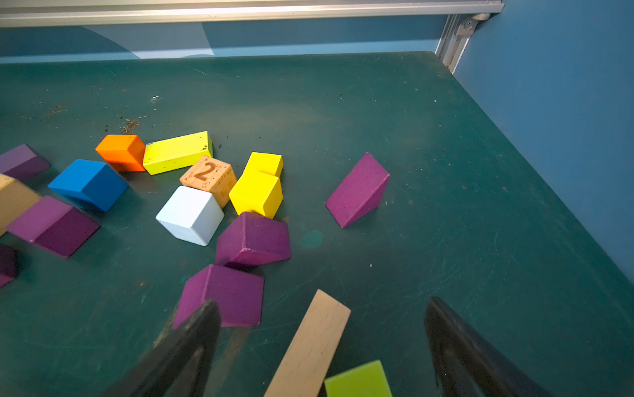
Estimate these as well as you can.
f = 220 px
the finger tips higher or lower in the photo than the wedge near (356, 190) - lower
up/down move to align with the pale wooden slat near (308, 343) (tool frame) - down: 4.7 cm
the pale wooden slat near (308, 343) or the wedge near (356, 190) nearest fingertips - the pale wooden slat
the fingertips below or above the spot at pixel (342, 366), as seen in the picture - above
